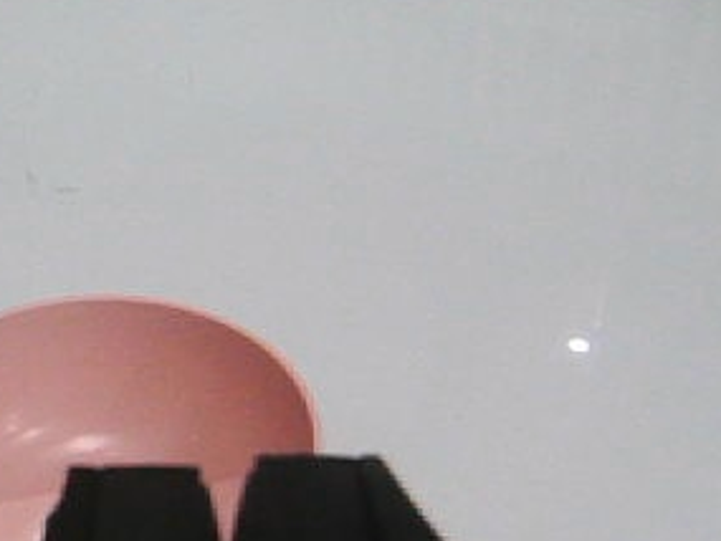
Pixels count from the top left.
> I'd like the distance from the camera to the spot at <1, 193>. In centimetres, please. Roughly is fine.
56
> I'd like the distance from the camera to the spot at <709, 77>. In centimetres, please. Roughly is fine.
73
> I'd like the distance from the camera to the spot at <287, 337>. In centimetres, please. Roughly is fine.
50
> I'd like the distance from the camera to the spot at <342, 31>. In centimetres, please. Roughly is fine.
75
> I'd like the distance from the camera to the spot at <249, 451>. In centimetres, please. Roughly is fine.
40
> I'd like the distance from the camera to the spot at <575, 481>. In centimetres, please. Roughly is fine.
45
